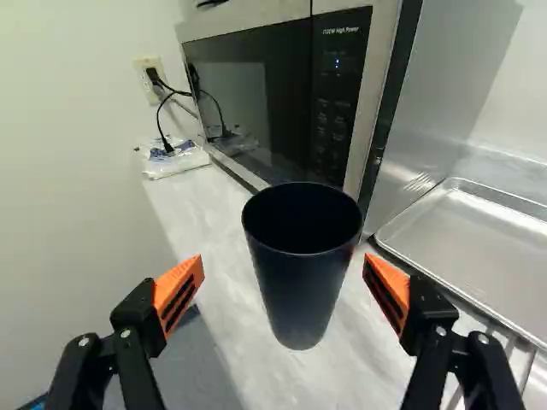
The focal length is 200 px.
How far are the counter seen at column 355, row 359 and the cup seen at column 300, row 286 from each other in m?
=> ~0.15 m
Would you say the counter seen at column 355, row 359 lies more than 0.14 m from where the camera is?
=> yes
distance from camera to the cup seen at column 300, row 286 in m?
=> ~0.14 m
Distance from the surface at column 455, row 149 to the surface at column 239, row 284 in m?
=> ~0.47 m
